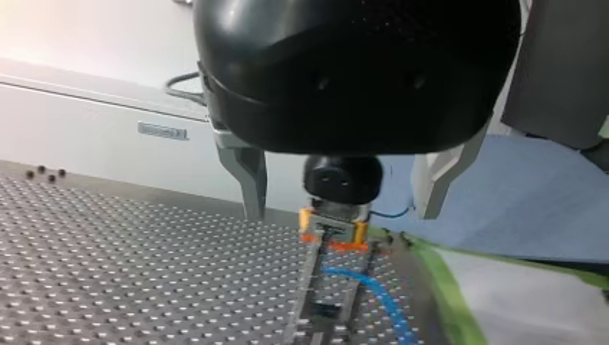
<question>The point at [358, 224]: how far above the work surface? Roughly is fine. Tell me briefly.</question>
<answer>It's 103 millimeters up.</answer>
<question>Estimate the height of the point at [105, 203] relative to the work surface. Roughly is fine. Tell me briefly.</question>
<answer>It's 0 millimeters up.</answer>
